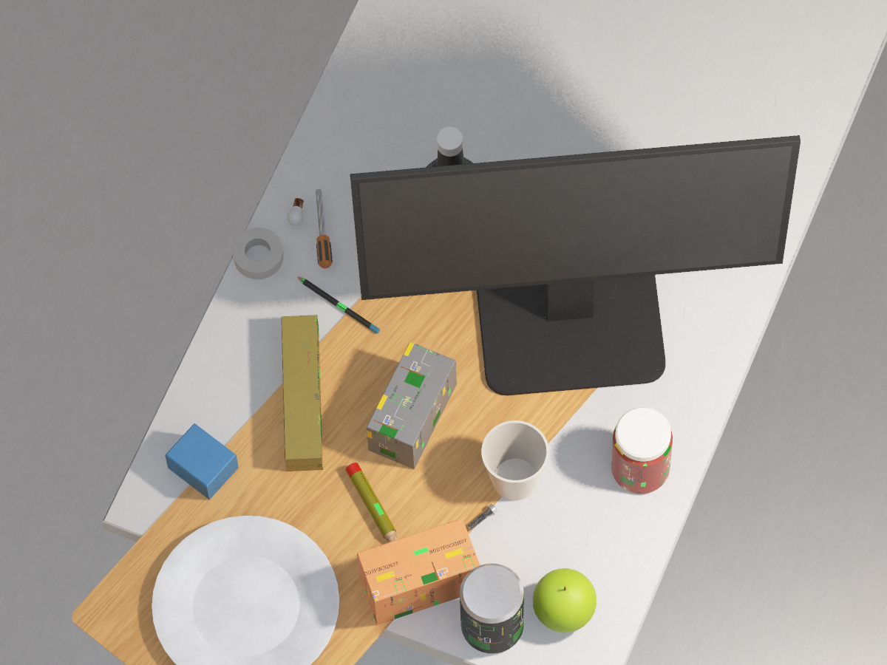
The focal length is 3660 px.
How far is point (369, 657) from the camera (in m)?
5.006
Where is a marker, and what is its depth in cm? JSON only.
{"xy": [371, 502], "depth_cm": 435.9}
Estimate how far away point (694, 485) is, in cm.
438.0
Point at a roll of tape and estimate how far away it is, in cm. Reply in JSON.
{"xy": [254, 240], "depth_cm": 451.3}
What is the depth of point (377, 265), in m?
4.259
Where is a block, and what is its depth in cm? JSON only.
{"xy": [202, 461], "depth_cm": 435.7}
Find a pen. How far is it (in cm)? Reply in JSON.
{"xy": [338, 304], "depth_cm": 448.1}
